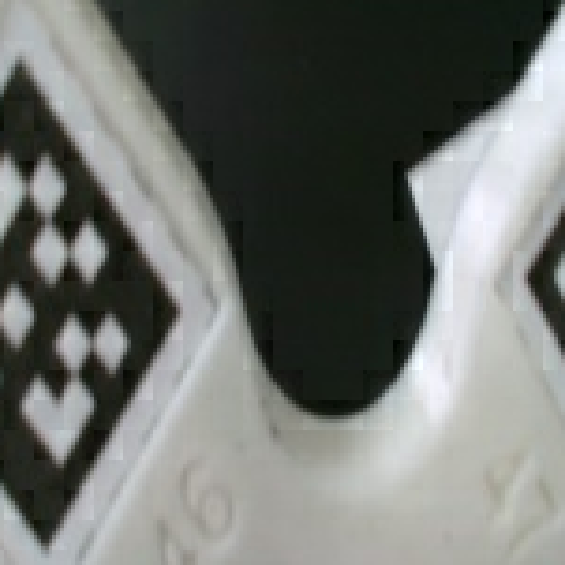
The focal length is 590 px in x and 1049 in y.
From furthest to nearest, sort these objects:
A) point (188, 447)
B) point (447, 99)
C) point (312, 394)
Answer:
point (447, 99) > point (312, 394) > point (188, 447)

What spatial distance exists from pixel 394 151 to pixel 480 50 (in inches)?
1.63

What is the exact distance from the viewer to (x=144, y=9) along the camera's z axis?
0.628 ft

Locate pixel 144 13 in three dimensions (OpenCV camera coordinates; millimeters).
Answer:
(-44, -48, 191)

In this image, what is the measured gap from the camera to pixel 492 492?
6.7cm

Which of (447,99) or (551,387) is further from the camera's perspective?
(447,99)

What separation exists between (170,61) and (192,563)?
0.453 ft

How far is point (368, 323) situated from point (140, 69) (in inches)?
3.32

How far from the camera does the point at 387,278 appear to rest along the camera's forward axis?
189 millimetres

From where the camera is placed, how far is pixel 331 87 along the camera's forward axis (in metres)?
0.198

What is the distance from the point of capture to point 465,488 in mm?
67

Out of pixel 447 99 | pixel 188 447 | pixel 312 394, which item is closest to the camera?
pixel 188 447

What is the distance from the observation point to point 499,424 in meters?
0.065

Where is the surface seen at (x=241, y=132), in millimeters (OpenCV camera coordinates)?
(-13, -27, 190)

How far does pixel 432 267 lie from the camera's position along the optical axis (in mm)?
192

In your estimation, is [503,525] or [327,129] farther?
[327,129]

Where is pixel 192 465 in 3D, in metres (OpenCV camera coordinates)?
(-0.010, 0.011, 0.064)

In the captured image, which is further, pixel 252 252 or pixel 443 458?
pixel 252 252

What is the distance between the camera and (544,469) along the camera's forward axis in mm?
66

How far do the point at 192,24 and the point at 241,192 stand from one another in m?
0.035

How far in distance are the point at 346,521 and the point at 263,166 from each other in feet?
0.420

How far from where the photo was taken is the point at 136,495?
64mm

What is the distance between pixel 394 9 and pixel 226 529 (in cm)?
16.4
